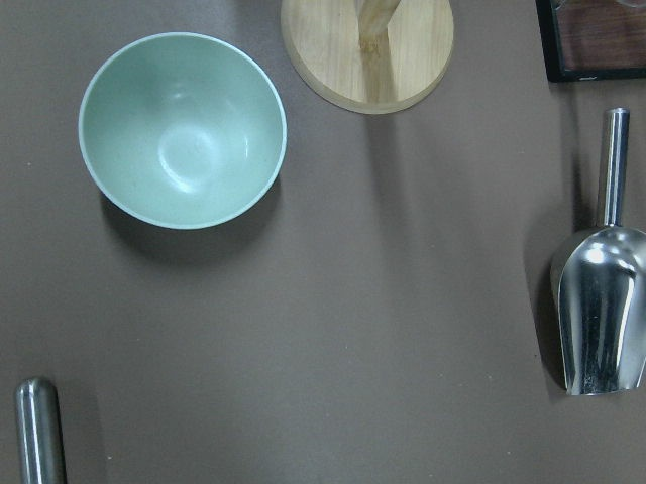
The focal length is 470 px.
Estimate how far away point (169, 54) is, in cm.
32.5
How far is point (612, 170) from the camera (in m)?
0.371
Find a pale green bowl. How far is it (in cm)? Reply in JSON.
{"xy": [183, 126], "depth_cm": 35.5}
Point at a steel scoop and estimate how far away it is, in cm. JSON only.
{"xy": [600, 264], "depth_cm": 37.6}
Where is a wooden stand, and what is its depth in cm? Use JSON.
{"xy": [373, 55], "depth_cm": 38.4}
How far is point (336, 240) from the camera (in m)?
0.377
